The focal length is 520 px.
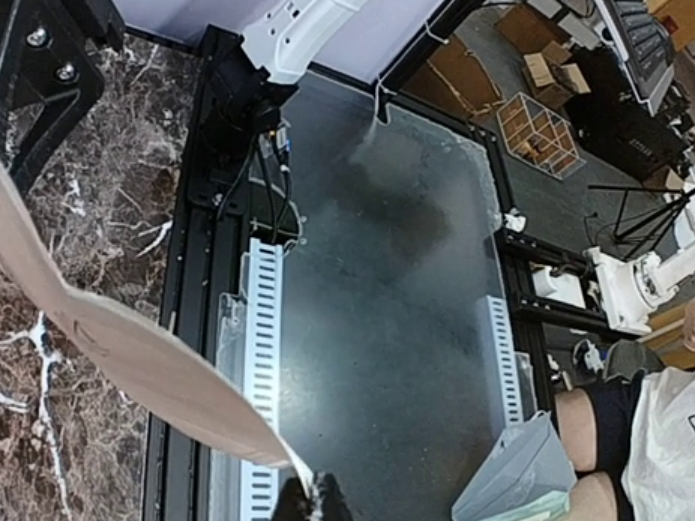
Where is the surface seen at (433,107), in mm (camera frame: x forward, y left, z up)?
(889, -156, 271)

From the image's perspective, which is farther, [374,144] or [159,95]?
[374,144]

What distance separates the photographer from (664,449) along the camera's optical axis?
73.4 centimetres

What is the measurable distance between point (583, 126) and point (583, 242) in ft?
3.435

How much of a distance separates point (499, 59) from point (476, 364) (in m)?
2.870

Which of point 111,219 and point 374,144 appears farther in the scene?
point 374,144

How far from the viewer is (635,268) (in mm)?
881

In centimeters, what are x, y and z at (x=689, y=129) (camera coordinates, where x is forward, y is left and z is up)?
(326.1, -263.6, 92.8)

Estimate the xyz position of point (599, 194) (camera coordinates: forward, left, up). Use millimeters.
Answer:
(3032, -1626, 396)

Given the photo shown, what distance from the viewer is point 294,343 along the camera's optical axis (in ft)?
1.760

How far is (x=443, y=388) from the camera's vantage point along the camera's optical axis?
62.3 centimetres

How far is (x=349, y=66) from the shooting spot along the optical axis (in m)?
0.772

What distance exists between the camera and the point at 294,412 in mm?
502

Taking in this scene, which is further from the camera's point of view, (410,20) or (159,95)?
(410,20)

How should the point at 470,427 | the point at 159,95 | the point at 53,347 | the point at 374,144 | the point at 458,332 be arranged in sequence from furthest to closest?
1. the point at 374,144
2. the point at 458,332
3. the point at 470,427
4. the point at 159,95
5. the point at 53,347

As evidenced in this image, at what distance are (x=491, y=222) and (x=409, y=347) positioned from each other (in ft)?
1.027

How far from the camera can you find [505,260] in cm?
80.3

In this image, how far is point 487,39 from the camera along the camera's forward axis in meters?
3.086

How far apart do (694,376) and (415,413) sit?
0.536 meters

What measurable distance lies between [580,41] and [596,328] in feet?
1.613

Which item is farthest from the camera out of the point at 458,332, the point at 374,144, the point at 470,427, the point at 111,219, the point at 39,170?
the point at 374,144

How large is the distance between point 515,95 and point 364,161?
2.525 metres

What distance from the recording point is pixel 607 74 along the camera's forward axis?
3.060 m
